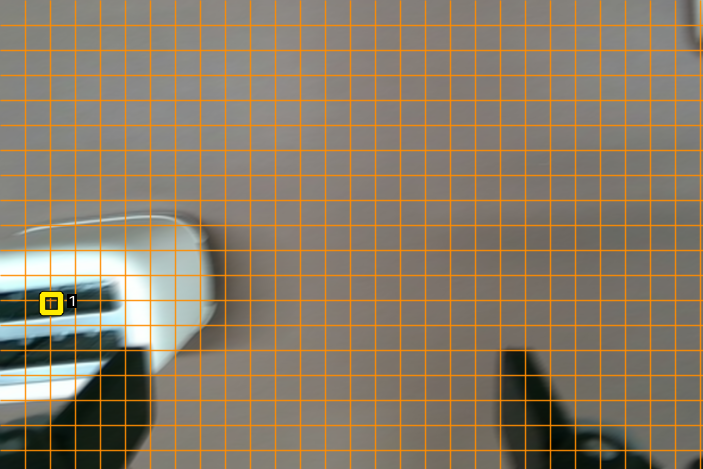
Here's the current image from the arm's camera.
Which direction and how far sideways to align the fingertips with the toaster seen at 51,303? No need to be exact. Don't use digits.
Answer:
two hundred sixty-one millimetres left
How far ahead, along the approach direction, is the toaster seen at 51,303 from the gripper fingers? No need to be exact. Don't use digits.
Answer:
three hundred forty-three millimetres
